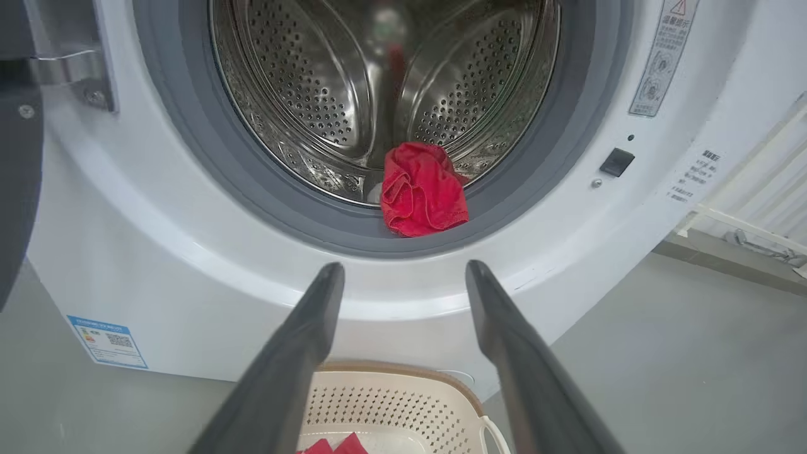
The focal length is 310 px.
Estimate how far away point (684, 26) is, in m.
0.200
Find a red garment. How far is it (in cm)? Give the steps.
Pixel: (423, 188)
Edge pixels: (382, 191), (463, 186)
Size in pixels = √((463 − 382)² + (191 − 186)²) = 81 px
True size ≈ 9.3 cm
Distance from the camera = focal length × true size ÷ size in pixels = 310 × 9.3 ÷ 81 = 35.6 cm
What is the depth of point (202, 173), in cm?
25.2
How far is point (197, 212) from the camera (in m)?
0.273
